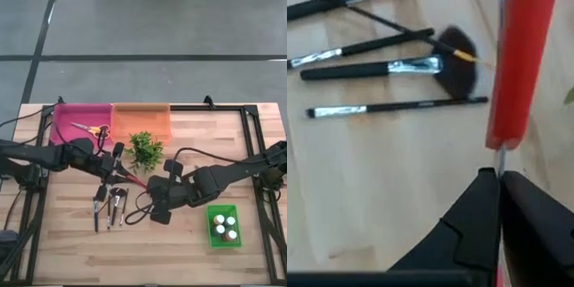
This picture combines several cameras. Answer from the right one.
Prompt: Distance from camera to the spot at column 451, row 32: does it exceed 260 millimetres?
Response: Yes

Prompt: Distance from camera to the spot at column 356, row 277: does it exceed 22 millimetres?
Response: Yes

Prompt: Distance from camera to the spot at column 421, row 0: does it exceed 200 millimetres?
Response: Yes

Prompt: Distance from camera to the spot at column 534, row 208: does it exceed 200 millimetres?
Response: No

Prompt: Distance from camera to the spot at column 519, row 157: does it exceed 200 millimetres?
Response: Yes

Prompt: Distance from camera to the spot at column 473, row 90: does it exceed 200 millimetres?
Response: Yes

